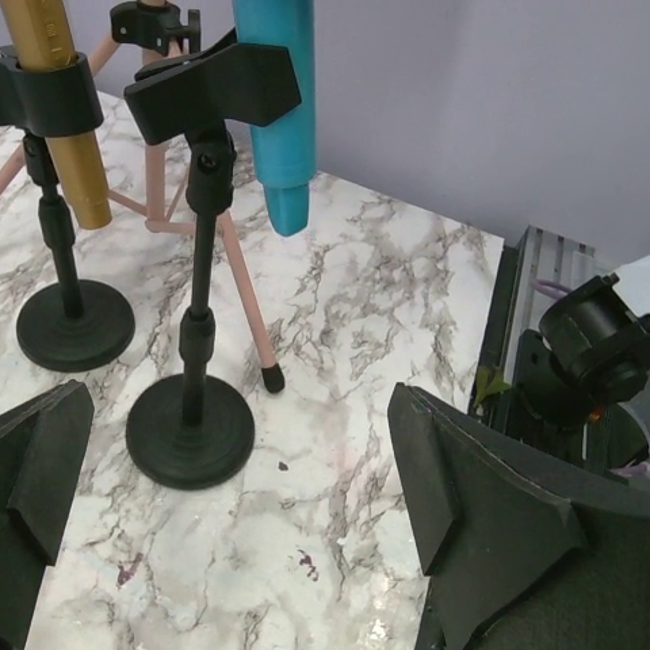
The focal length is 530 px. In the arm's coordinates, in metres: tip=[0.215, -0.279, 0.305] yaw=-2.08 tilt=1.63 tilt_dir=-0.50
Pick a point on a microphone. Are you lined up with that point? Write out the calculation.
Microphone: pixel (37, 23)
Going straight down, the gripper lands at: (201, 648)
Gap right in the image ~ -0.123 m
Gap up in the image ~ 0.237 m
Image right, in the arm's axes = (cos(yaw), sin(yaw)) = (cos(-2.08), sin(-2.08)) = (-0.487, -0.873)
Image up, in the arm's axes = (-sin(yaw), cos(yaw)) = (0.873, -0.487)
Move = gap right * image right + gap up * image up = -0.123 * (-0.487, -0.873) + 0.237 * (0.873, -0.487) = (0.267, -0.008) m
Target = tip + move = (0.215, -0.279) + (0.267, -0.008) = (0.482, -0.287) m
Distance to move = sqrt(0.267**2 + (-0.008)**2) = 0.267 m
Lined up (within 0.02 m)? 0.267 >= 0.02, so no
